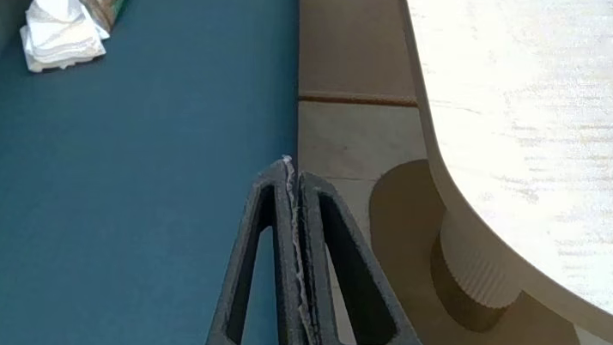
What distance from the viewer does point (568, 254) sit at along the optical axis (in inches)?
13.08

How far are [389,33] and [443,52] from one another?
1.167m

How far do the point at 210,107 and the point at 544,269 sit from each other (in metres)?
0.673

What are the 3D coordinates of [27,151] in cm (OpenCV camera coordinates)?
(-42.2, -3.3, 79.9)

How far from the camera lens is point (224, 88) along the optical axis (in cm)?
94.7

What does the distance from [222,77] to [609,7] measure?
0.593 meters

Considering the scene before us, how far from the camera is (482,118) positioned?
0.419 m

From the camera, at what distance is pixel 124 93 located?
917 millimetres

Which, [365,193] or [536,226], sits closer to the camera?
[536,226]

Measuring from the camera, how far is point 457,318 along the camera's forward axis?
120.3 centimetres

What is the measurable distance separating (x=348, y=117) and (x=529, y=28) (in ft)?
3.830

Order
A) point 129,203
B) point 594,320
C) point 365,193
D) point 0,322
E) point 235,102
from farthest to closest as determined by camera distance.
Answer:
point 365,193 → point 235,102 → point 129,203 → point 0,322 → point 594,320

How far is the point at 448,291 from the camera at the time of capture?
3.958 ft

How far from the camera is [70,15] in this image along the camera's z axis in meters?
0.958

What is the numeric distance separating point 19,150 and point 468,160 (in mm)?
681

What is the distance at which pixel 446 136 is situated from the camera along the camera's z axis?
15.72 inches

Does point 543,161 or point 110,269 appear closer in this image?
point 543,161

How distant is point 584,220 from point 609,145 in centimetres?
8.3

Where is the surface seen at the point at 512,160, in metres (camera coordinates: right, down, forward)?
(0.134, -0.007, 0.387)

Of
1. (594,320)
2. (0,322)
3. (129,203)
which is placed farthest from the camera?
(129,203)

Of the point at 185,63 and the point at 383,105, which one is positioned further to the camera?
the point at 383,105

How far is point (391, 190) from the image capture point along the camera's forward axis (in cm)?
146.9

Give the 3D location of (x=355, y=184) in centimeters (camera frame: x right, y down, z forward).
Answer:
(12.3, 3.3, 149.1)
